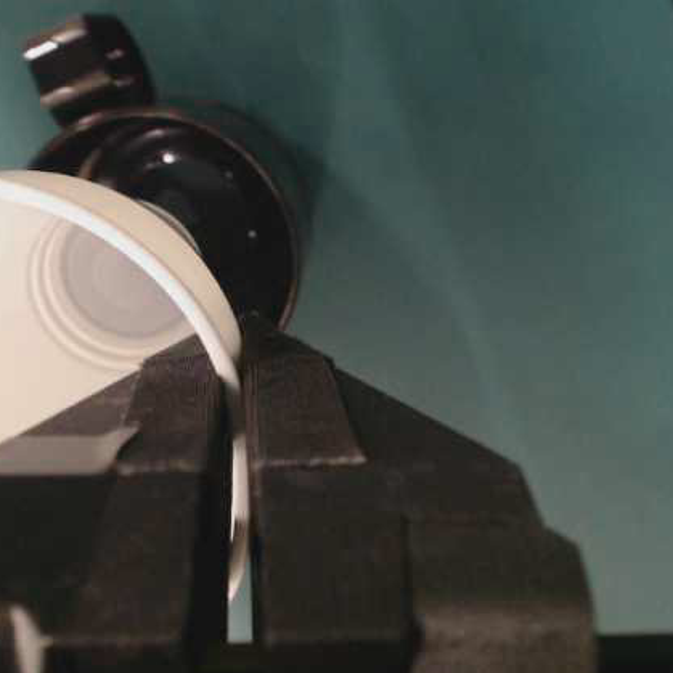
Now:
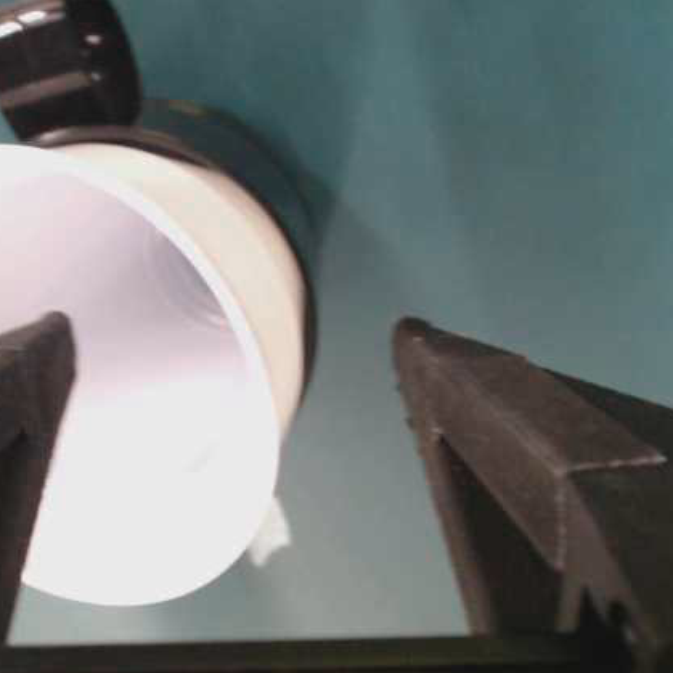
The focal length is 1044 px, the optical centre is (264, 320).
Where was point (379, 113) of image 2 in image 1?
[355, 100]
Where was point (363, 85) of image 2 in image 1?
[340, 79]
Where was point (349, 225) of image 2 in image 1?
[339, 194]
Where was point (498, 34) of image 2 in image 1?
[445, 28]
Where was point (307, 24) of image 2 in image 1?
[291, 34]
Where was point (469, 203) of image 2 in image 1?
[435, 167]
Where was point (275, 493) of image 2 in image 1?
hidden
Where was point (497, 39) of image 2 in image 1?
[444, 32]
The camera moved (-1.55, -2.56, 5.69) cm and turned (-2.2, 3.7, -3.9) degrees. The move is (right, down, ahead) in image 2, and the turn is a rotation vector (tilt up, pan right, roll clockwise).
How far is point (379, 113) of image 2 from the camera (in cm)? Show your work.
Match in image 1: (355, 100)
Lens distortion: small
With the camera's turn undone = (355, 100) rotated by (2.2, -3.7, 3.9) degrees = (304, 63)
Disparity in x = 304 - 379 = -75 px
Pixels from centre = 304 - 264 = 40 px
Depth = (focal length * move right - pixels from centre * move ahead) / disparity = (1044 * (-1.55) - 40 * 5.69) / (-75) = (-1618.2 - 227.6) / (-75) = -1845.8 / (-75) = 24.6 cm
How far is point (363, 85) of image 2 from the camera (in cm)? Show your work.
Match in image 1: (340, 79)
Lens distortion: small
With the camera's turn undone = (340, 79) rotated by (2.2, -3.7, 3.9) degrees = (291, 41)
Disparity in x = 291 - 363 = -72 px
Pixels from centre = 291 - 264 = 27 px
Depth = (focal length * move right - pixels from centre * move ahead) / disparity = (1044 * (-1.55) - 27 * 5.69) / (-72) = (-1618.2 - 153.63) / (-72) = -1771.83 / (-72) = 24.6 cm
